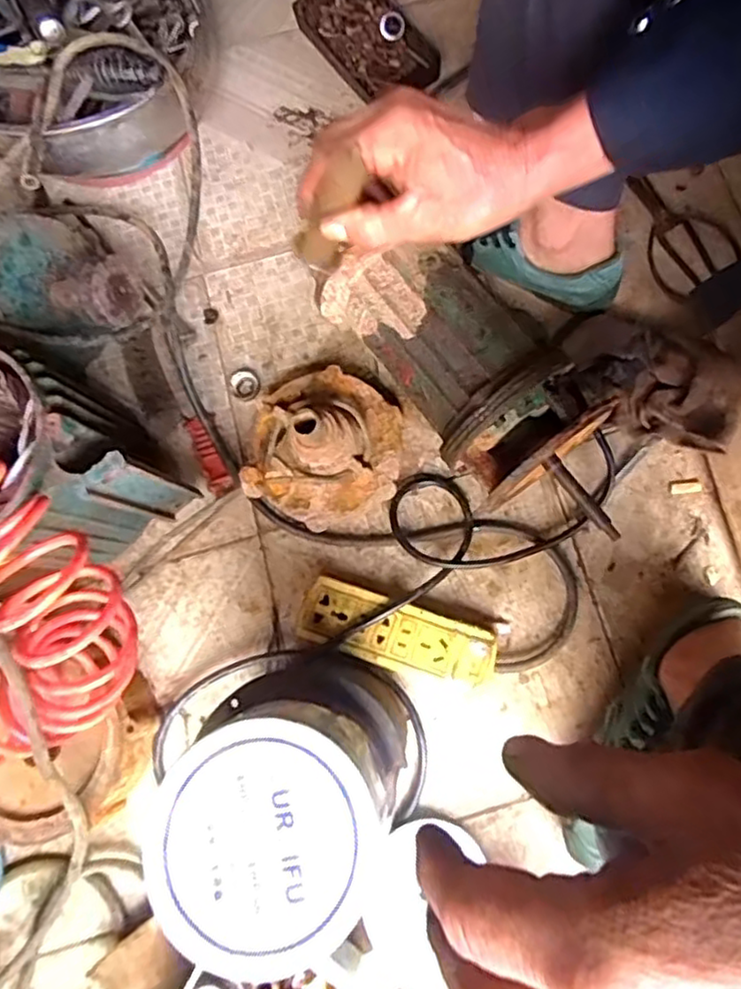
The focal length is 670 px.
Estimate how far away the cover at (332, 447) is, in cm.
62.4
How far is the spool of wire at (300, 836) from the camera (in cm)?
39.4
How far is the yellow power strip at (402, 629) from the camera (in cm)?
61.9
